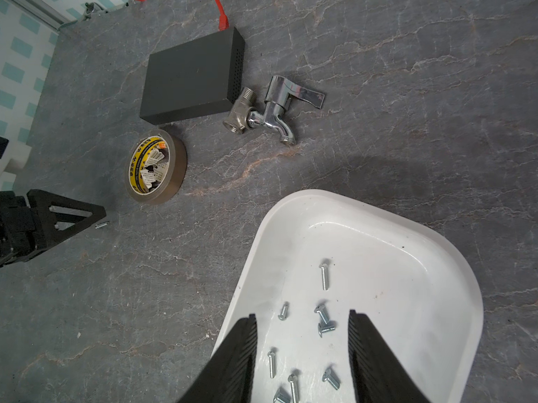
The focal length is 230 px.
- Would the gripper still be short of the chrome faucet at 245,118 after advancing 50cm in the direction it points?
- no
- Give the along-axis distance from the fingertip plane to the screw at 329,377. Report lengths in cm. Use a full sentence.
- Depth-wise, along the approach, the screw at 329,377 lies in front of the fingers by 6.3cm.
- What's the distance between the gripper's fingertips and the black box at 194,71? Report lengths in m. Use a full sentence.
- The distance from the fingertips to the black box at 194,71 is 0.355m.
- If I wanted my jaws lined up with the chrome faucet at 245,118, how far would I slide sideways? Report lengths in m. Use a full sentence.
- The side-to-side move that centers the gripper on the chrome faucet at 245,118 is 0.070m to the left.
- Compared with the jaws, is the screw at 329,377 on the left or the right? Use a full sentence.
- The side of the gripper that the screw at 329,377 is on is the right.
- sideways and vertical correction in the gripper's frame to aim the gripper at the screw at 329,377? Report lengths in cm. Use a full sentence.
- The in-plane displacement from the gripper axis to the screw at 329,377 amounts to 2.4cm to the right and 14.3cm down.
